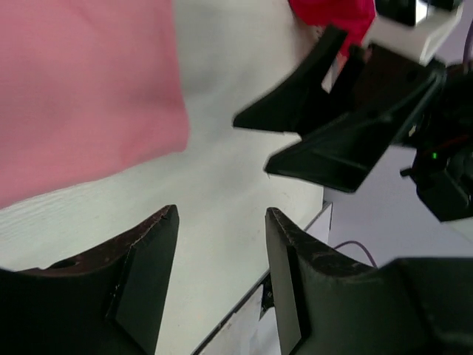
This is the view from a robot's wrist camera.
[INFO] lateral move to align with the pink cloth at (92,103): left by 10.6 centimeters
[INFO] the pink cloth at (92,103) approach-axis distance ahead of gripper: 11.2 centimeters
